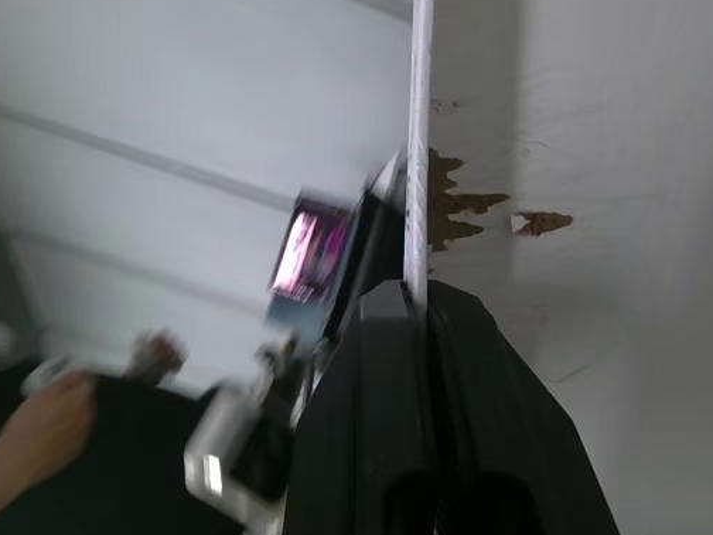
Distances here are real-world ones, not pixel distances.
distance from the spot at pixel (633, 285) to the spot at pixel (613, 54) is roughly 4.5 cm
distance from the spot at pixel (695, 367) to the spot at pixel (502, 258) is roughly 4.4 cm
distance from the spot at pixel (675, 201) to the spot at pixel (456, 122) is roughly 4.6 cm
